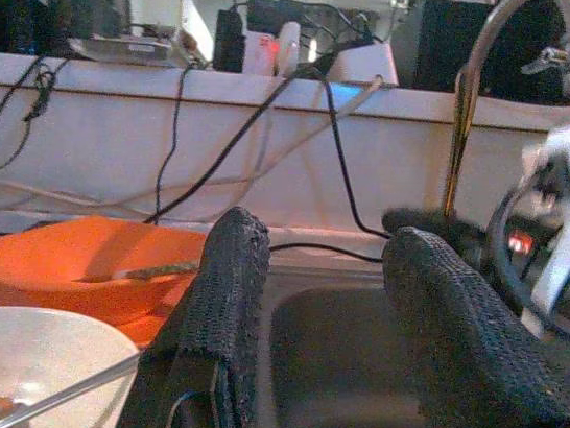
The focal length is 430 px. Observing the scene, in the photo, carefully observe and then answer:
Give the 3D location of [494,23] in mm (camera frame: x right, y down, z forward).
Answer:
(230, -210, 457)

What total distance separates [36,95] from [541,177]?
0.548 metres

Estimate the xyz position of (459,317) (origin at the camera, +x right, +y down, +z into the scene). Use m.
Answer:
(0.029, 0.017, 0.068)

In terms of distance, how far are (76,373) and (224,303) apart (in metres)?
0.176

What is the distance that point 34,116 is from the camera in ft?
1.509

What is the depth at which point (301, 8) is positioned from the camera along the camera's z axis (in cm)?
56.7

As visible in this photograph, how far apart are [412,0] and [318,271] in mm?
518

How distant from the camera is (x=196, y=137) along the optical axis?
1.772 feet

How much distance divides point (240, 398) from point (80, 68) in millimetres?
546

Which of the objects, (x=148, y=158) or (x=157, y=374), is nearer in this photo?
(x=157, y=374)

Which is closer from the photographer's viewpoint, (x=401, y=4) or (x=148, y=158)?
(x=148, y=158)

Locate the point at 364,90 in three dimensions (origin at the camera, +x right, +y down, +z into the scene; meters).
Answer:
(0.100, -0.156, 0.526)

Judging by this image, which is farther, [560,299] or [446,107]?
[446,107]

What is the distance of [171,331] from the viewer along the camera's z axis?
0.219ft

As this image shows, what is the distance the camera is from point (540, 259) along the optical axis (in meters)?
0.217

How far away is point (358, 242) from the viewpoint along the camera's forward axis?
578mm

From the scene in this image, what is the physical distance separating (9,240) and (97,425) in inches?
9.51

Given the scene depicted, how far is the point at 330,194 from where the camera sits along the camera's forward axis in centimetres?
57.3

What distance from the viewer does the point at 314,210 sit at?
57.8 centimetres

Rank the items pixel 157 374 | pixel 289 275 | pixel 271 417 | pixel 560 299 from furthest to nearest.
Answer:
pixel 289 275, pixel 271 417, pixel 560 299, pixel 157 374

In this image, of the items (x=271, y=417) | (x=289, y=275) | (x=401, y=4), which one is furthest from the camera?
(x=401, y=4)

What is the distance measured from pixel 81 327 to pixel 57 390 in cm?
3.3

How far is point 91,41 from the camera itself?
467 mm
